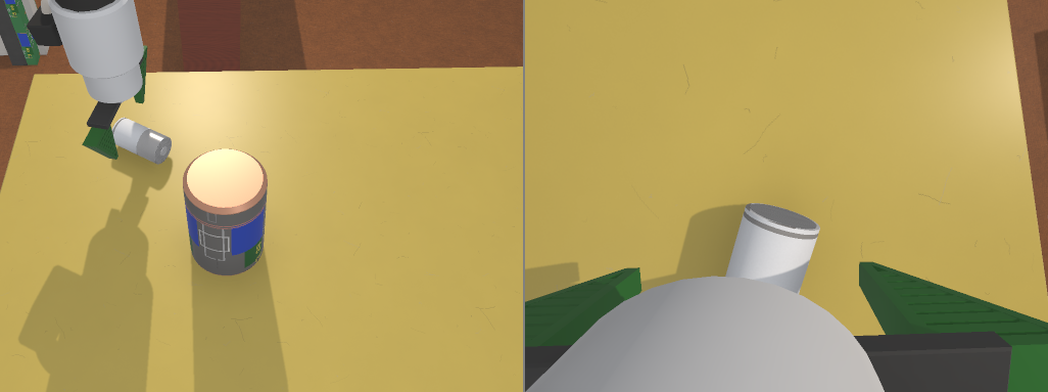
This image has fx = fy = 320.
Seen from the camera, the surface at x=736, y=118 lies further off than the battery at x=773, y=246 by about 2.3 centimetres.
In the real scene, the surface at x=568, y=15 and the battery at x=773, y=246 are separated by 12.7 centimetres, point to point.
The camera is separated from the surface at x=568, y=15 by 13.2 centimetres.
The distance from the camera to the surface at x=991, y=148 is 15.5 centimetres.
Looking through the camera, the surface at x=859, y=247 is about 15.9 centimetres away.
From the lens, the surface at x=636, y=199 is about 14.7 centimetres away.
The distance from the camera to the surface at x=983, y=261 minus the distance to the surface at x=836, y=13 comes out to 2.6 centimetres.
